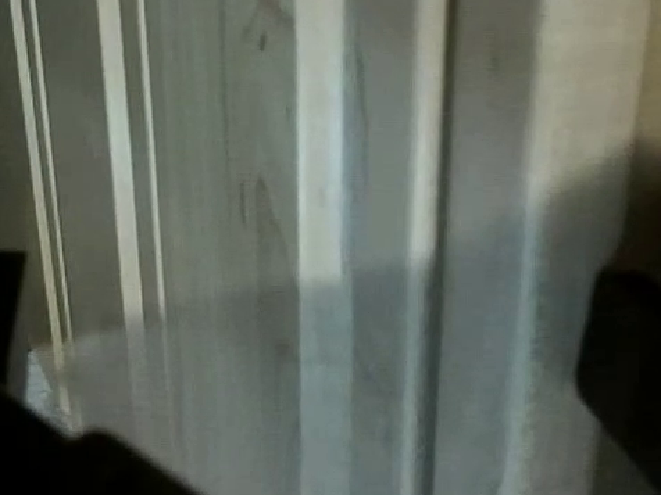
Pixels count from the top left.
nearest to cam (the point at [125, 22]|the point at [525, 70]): the point at [525, 70]
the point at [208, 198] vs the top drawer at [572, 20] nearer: the top drawer at [572, 20]
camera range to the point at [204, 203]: 28.2 cm
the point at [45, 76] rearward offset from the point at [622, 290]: 26.7 cm
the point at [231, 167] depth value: 25.8 cm
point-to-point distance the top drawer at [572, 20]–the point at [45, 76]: 32.7 cm
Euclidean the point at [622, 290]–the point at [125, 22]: 20.0 cm
